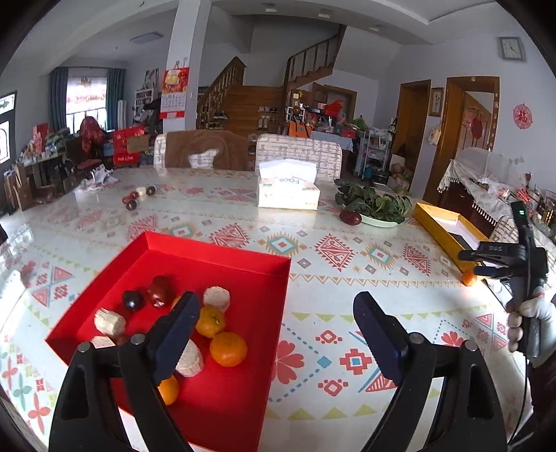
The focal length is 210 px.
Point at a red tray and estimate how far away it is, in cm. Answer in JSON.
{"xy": [219, 407], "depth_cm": 13.6}
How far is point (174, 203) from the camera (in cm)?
47.0
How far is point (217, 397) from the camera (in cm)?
14.4
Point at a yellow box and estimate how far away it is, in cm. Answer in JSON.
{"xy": [425, 214], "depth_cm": 49.6}
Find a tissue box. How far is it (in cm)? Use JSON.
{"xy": [286, 192], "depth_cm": 46.7}
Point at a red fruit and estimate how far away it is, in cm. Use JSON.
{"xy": [352, 218], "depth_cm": 44.8}
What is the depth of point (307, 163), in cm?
48.7
